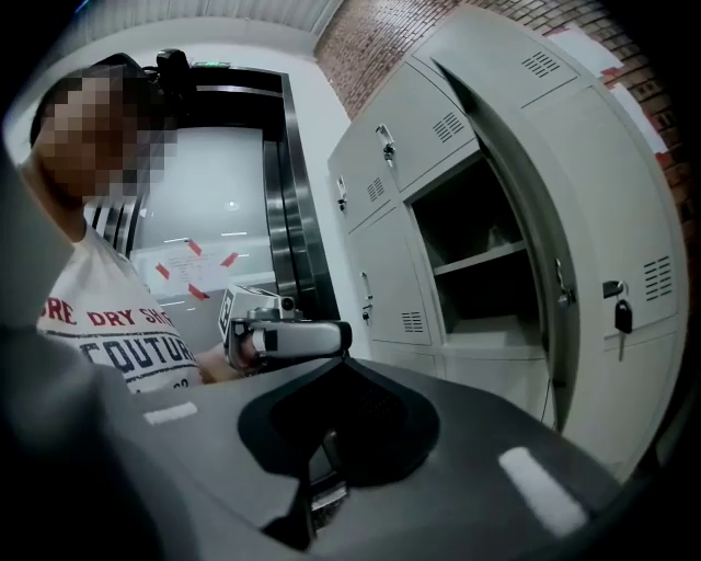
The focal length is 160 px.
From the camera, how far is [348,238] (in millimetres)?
693

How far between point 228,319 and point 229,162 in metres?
1.110

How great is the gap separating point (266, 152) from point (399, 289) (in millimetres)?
1163

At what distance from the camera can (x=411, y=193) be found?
1.381 ft

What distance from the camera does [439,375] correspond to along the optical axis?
1.329ft

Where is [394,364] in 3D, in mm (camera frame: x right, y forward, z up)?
(160, 553, -313)

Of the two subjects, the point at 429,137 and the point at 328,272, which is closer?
the point at 429,137

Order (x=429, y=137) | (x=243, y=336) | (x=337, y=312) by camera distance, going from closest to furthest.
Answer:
1. (x=243, y=336)
2. (x=429, y=137)
3. (x=337, y=312)

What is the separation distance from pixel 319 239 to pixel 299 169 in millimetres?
383

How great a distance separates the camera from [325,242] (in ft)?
2.271

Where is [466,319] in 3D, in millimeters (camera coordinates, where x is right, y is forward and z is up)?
(428, 535, -153)

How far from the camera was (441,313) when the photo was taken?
416 millimetres

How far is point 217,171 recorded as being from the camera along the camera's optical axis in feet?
2.291

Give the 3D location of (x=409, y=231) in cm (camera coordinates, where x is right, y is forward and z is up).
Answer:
(16.6, 44.9, 13.3)

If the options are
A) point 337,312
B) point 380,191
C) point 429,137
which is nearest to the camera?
point 429,137

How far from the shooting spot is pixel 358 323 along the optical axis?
0.686 m

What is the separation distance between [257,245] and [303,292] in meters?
0.333

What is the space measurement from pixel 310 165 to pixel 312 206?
0.877 feet

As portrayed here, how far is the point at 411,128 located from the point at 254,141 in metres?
1.092

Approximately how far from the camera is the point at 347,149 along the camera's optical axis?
2.031 feet

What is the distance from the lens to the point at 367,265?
61.9 centimetres

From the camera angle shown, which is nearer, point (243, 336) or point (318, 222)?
point (243, 336)
